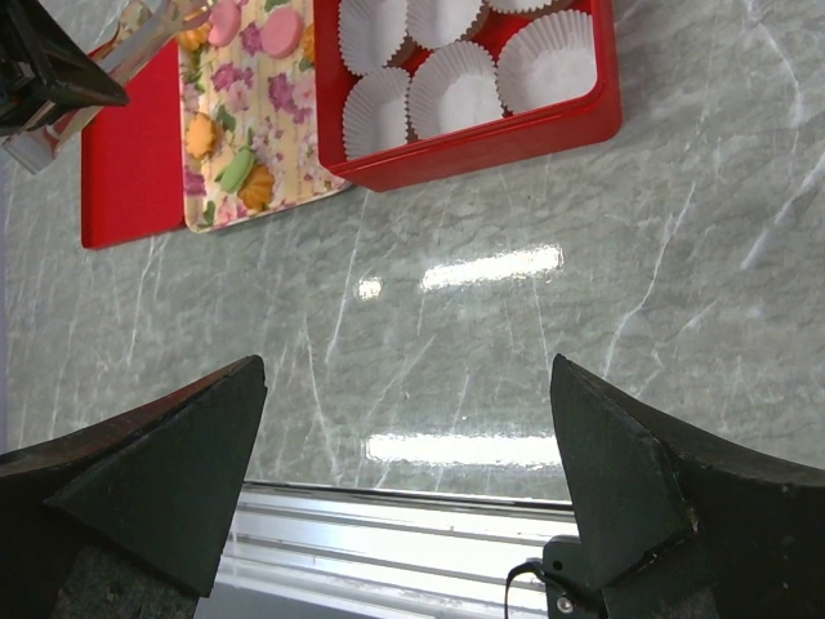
If someone said the camera shows the orange cookie at pixel (x=255, y=192) on the gripper's right, would you disagree or agree?
[A] agree
[B] disagree
[B] disagree
If the pink cookie at pixel (x=281, y=31) gets towed away from the middle of the image, which side goes first, left or right?
[A] right
[B] left
[B] left
